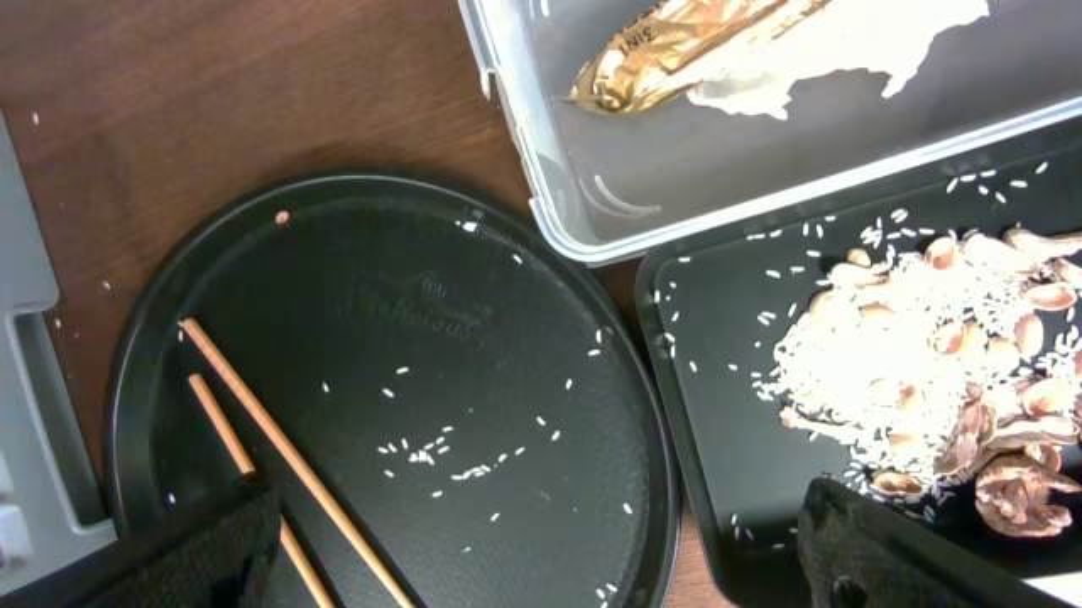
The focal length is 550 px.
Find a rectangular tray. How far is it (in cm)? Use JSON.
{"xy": [644, 178], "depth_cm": 29.1}
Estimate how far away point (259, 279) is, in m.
0.34
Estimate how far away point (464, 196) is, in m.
0.30
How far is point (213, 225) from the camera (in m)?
0.33
